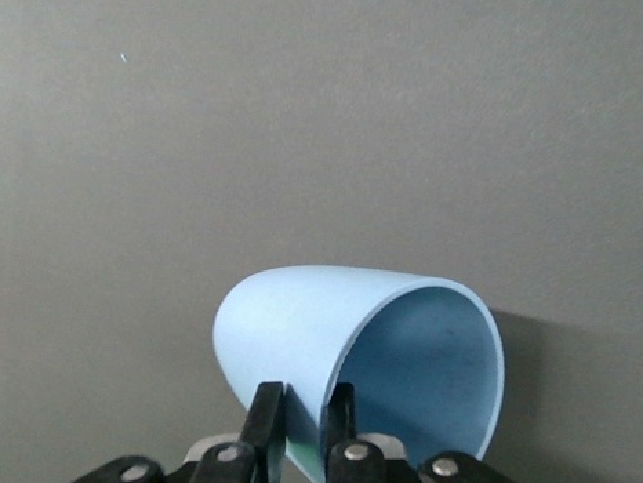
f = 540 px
If I drew a straight line from the point at <75, 367> to the cup located at <309, 319>, how long would it be (metres)?
Answer: roughly 0.284 m
The cup located at <309, 319> closer than 0.1 m to the lens? Answer yes or no.
Answer: no
From where this photo was taken, how far away is the point at <312, 311> (metres)?
Answer: roughly 0.168 m
Is the point at <385, 258> nearer the camera than the point at <167, 333>, or is it the reverse?
Answer: the point at <385, 258>
If you measured straight from the point at <312, 311> to the point at <167, 333> with a ruler, what would you get (metres)?
Answer: roughly 0.185 m
What is the direct line distance between the point at <362, 244> and the point at <542, 480> (metres)?
Answer: roughly 0.120 m
Less than 0.14 m between the lens and the point at <186, 39>? Answer yes or no.
Answer: no
